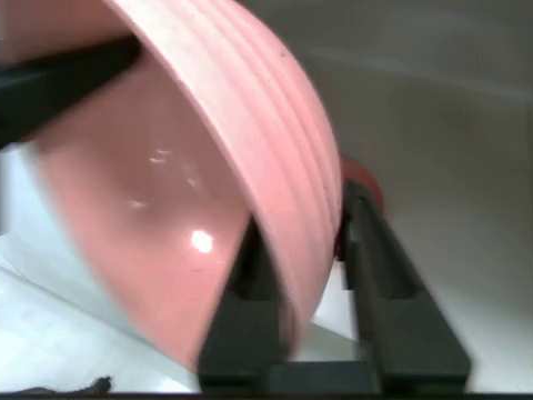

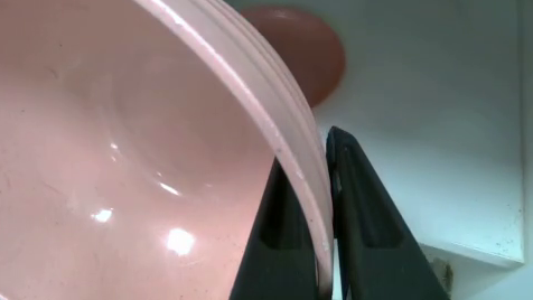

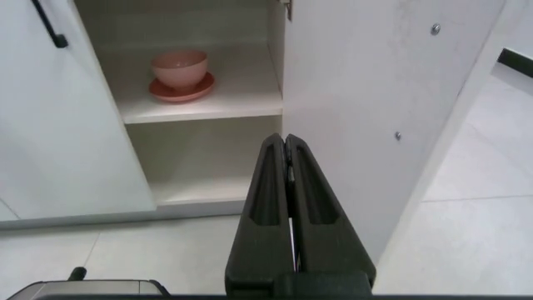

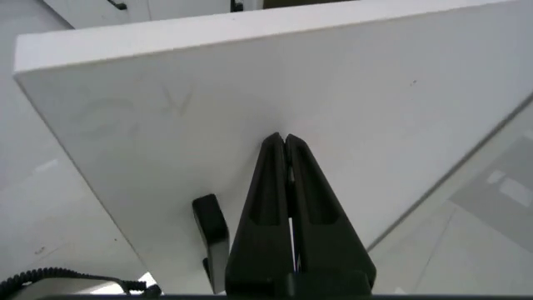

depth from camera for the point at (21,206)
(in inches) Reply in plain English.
In this image, the depth of the point at (21,206) is roughly 31.9 inches.
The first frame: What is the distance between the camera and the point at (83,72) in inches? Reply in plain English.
Relative to the camera, the point at (83,72) sits at a depth of 5.3 inches.
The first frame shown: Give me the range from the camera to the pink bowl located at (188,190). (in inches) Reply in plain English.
The pink bowl located at (188,190) lies at roughly 6.4 inches from the camera.
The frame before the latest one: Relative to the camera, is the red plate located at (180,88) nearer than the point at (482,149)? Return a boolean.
true
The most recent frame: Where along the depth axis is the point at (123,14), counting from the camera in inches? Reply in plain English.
The point at (123,14) sits 35.2 inches from the camera.
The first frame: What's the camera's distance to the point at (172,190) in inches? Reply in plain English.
The distance from the camera to the point at (172,190) is 6.4 inches.
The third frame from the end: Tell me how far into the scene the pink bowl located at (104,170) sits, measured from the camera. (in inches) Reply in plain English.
The estimated depth of the pink bowl located at (104,170) from the camera is 6.5 inches.
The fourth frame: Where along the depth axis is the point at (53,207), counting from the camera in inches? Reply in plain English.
From the lens, the point at (53,207) is about 32.0 inches away.
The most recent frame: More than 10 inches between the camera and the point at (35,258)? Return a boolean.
true
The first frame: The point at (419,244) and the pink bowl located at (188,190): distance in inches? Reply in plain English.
A string stretched from the point at (419,244) to the pink bowl located at (188,190) would measure 10.9 inches.
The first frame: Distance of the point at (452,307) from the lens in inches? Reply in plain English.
Seen from the camera, the point at (452,307) lies at a depth of 12.5 inches.
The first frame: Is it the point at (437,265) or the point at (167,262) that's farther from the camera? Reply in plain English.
Of the two, the point at (437,265) and the point at (167,262), the farther is the point at (437,265).
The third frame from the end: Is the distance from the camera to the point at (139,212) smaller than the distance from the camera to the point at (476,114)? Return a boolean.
true
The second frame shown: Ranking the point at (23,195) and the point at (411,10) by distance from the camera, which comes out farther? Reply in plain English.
As for the point at (23,195) and the point at (411,10), the farther away is the point at (411,10).
